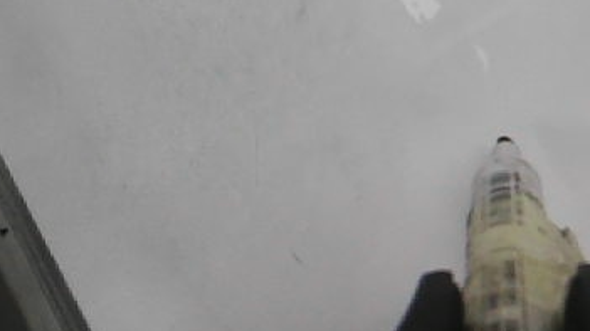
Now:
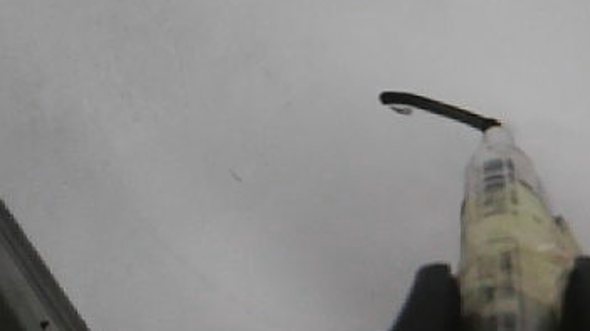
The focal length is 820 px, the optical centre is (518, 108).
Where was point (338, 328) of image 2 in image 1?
out of view
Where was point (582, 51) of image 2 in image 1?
out of view
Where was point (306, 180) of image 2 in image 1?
hidden
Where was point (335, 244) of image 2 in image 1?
out of view
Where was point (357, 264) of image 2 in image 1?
out of view
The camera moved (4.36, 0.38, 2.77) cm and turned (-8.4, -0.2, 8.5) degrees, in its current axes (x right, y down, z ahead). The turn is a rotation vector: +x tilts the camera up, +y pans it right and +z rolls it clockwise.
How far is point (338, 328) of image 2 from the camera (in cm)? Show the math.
Match in image 1: out of view, so can't triangulate
Depth ≈ 21.5 cm
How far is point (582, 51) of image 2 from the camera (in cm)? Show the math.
Match in image 1: out of view, so can't triangulate
Depth ≈ 18.3 cm
